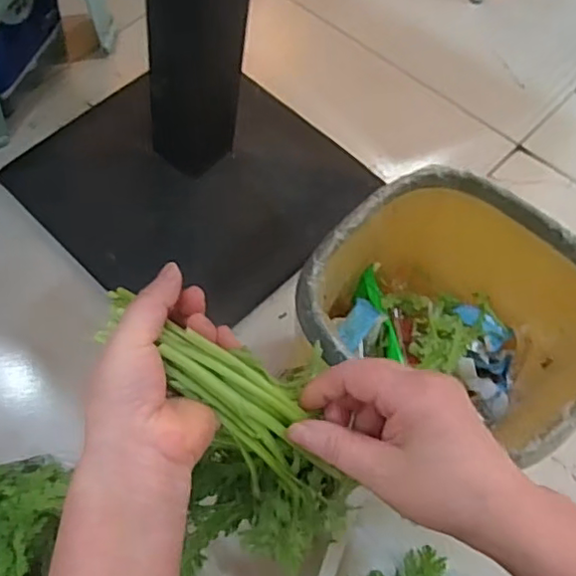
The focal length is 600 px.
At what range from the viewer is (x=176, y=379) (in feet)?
1.035

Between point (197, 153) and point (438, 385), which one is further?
point (197, 153)

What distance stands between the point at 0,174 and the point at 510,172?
2.452 ft

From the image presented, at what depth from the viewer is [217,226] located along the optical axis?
0.785m

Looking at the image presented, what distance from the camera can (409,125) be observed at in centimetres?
101.3

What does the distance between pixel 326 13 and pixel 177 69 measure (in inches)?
23.20

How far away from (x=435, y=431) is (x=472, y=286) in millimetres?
396

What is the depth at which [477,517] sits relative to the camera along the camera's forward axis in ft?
0.936

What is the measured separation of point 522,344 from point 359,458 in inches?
15.56

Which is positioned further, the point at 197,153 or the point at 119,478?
the point at 197,153

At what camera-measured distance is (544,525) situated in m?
0.286

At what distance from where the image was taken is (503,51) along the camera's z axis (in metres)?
1.119

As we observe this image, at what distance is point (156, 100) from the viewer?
718 mm

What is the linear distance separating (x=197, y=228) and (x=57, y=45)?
1.475 ft

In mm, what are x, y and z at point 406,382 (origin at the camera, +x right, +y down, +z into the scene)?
(56, 47, 309)

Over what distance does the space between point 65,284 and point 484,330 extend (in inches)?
19.66

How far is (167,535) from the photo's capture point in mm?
276

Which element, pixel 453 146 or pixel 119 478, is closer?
pixel 119 478

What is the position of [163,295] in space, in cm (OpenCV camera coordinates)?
(-6.8, 0.4, 31.6)

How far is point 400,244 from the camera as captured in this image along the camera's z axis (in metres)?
0.693

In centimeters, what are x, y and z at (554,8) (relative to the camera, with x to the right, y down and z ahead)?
(43.8, -47.2, 117.1)

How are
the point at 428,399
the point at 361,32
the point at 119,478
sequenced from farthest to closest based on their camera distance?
the point at 361,32 > the point at 428,399 > the point at 119,478

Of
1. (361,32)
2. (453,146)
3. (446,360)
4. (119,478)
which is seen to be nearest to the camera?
(119,478)
